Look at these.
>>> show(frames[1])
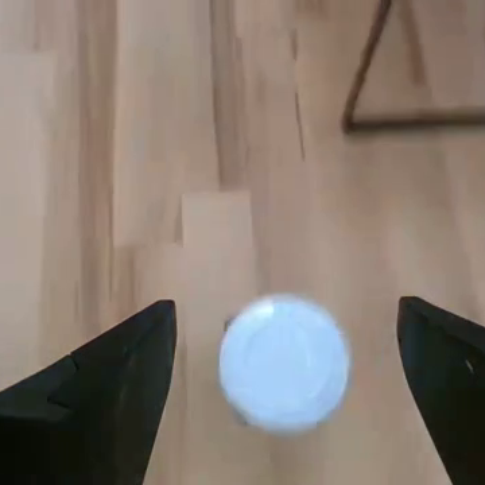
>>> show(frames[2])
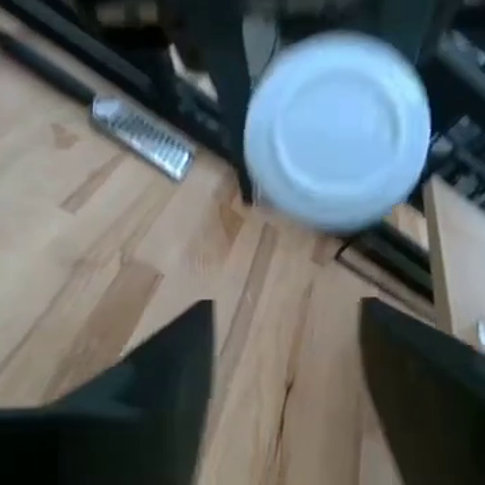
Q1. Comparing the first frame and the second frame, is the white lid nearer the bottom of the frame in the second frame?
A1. no

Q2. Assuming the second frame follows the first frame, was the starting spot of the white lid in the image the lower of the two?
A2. yes

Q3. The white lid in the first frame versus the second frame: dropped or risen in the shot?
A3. dropped

